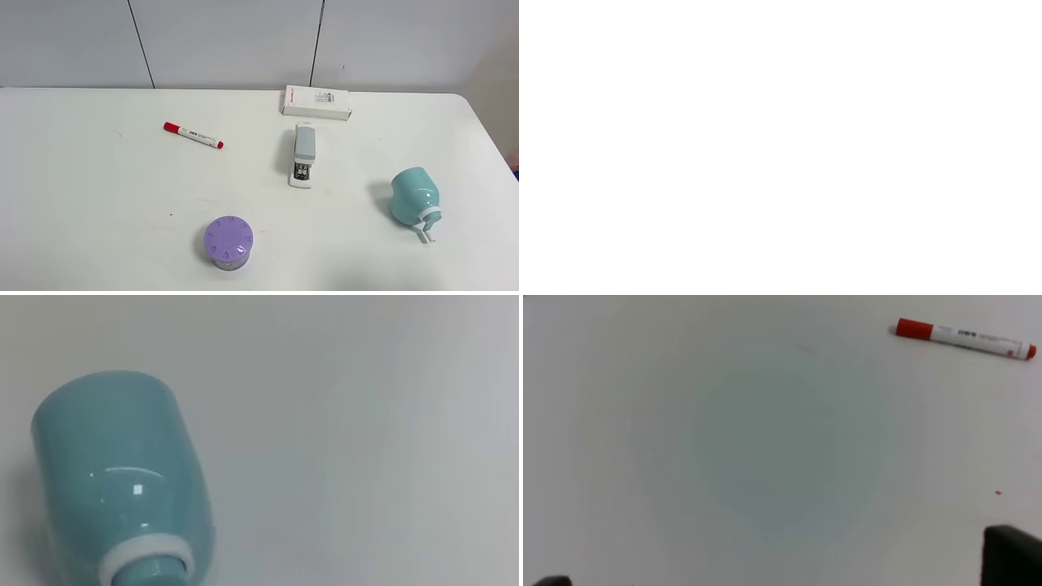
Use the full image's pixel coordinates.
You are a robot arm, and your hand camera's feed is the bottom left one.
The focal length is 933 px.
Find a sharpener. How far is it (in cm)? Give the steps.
Pixel: (117, 502)
Edges: (55, 546), (211, 518)
Span in pixels = sqrt((211 - 55)^2 + (546 - 518)^2) = 158 px
True span ≈ 6.2 cm
Distance = focal length * true span / span in pixels = 933 * 6.2 / 158 = 36.6 cm
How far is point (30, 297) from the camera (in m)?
0.519
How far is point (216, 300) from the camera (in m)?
0.527
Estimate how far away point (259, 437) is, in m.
0.465
